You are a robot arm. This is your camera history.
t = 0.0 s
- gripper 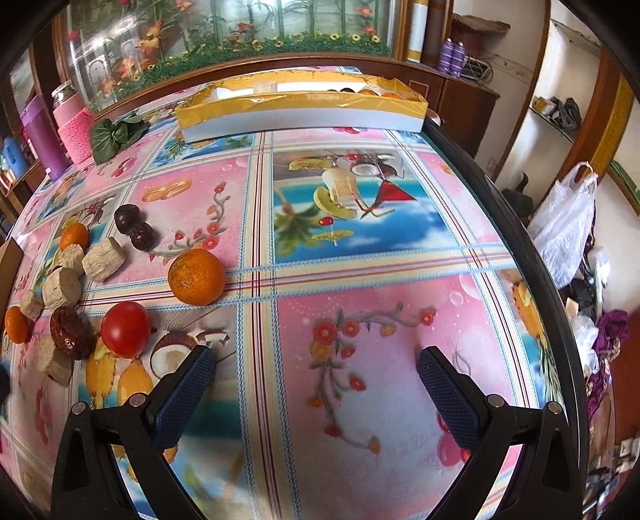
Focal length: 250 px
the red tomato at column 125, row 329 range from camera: 95 mm.
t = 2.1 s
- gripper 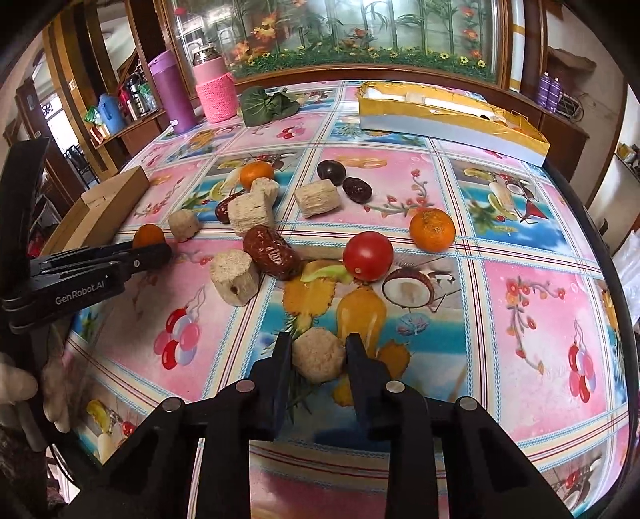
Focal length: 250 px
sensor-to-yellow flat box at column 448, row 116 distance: 226 mm.
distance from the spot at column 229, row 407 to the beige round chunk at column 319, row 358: 54 mm.
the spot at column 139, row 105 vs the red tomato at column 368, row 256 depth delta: 971 mm.
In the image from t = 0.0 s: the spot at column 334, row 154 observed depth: 208 mm.
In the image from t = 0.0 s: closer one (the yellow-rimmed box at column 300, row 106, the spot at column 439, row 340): The spot at column 439, row 340.
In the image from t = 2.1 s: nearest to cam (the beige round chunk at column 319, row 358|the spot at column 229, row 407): The spot at column 229, row 407.
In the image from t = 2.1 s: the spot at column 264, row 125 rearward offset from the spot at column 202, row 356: 217 mm.
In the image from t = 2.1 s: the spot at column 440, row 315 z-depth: 133 mm.
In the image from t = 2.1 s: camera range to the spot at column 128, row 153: 1506 mm.
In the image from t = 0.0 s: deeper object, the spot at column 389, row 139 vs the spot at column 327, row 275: The spot at column 389, row 139.
